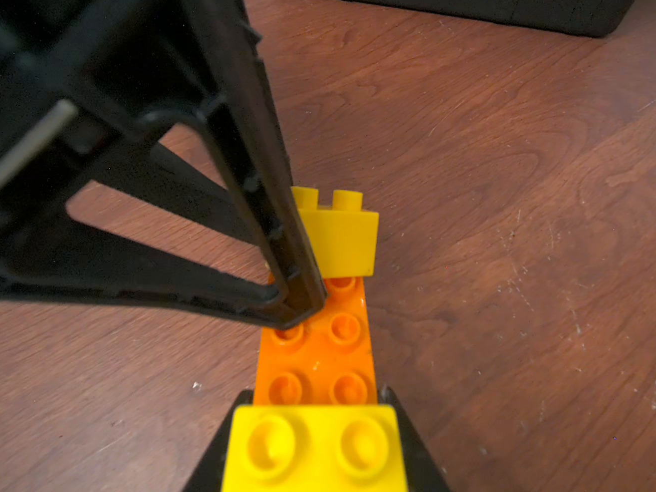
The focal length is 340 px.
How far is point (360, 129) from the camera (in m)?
0.251
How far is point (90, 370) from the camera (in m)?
0.151
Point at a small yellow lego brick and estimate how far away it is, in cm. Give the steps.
Position in the image: (313, 460)
Edge pixels: (225, 464), (403, 464)
Size in the image = 403 - 225 = 178 px
Real size ≈ 3.3 cm
Depth = focal length · real size / size in the image = 340 · 3.3 / 178 = 6.3 cm
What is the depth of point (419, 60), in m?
0.316
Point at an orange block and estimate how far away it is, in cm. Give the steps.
Position in the image: (317, 357)
Edge pixels: (260, 345), (370, 340)
Size in the image = √((370 - 260)² + (345 - 340)²) = 110 px
Real size ≈ 2.9 cm
Depth = focal length · real size / size in the image = 340 · 2.9 / 110 = 9.0 cm
